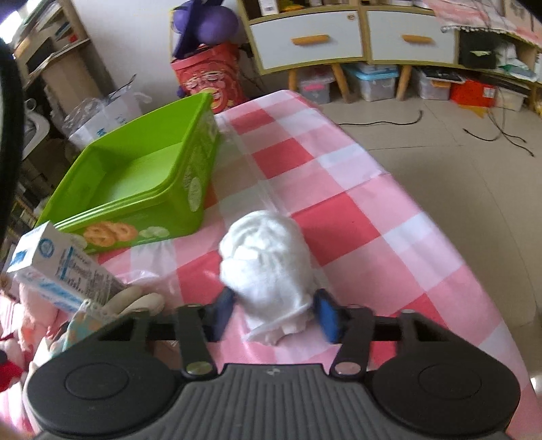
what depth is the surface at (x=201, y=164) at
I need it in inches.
Its depth is about 9.8 in.
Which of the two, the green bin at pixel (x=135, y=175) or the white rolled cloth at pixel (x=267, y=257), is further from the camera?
That would be the green bin.
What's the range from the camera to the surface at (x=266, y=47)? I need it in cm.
The camera is 68.2 cm from the surface at (x=266, y=47).
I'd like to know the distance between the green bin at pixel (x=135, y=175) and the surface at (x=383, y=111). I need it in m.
0.871 m
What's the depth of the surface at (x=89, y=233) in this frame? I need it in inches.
About 8.6 in.
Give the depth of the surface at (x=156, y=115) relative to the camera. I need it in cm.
30.4 cm, roughly.
